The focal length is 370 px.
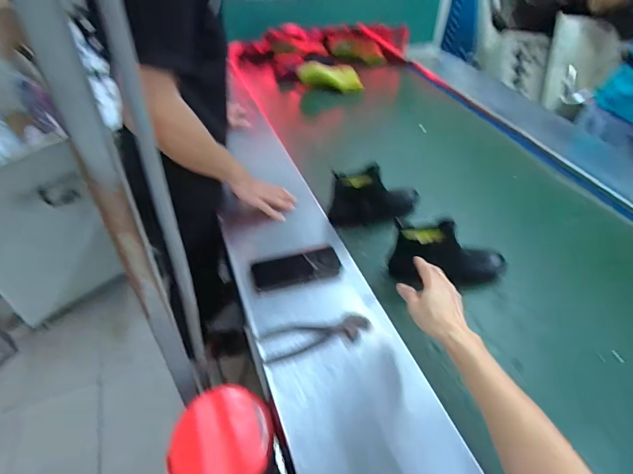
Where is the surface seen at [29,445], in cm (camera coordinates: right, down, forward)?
(-94.2, 68.4, 121.4)

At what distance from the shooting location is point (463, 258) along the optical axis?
2.254ft

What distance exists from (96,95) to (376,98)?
1.57 meters

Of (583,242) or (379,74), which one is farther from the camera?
(379,74)

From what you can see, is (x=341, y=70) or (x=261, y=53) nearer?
(x=341, y=70)

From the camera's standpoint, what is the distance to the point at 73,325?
1.43 m

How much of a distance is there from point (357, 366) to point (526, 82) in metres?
1.62

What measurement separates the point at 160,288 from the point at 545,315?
938 millimetres

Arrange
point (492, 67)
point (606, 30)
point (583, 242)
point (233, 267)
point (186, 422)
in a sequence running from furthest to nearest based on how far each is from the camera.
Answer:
point (492, 67), point (606, 30), point (583, 242), point (233, 267), point (186, 422)

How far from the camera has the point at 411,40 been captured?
1607mm

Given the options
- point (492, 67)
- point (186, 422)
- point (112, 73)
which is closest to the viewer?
point (112, 73)

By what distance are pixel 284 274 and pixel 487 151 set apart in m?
0.70

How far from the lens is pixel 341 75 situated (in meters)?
1.35

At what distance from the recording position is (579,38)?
1559 millimetres

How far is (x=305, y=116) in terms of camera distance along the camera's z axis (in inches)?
56.72

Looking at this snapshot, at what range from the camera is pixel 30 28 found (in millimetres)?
248

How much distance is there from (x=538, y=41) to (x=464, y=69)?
15.43 inches

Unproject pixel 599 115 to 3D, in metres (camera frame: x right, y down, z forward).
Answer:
(1.057, -0.457, 1.384)

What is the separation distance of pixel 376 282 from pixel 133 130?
0.53 meters

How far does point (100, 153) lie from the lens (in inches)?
12.84

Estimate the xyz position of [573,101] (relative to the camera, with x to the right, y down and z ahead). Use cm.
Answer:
(105.0, -55.4, 151.1)

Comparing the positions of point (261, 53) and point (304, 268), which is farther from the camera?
point (261, 53)

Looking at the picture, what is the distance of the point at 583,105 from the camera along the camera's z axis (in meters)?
1.47
